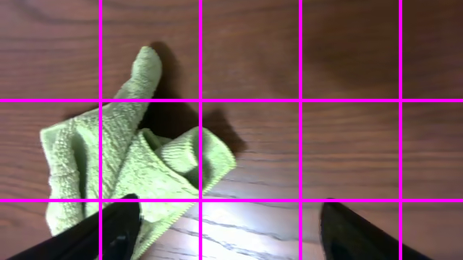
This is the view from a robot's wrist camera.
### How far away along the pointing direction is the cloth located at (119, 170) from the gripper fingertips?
7.0 cm

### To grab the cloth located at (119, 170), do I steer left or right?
left

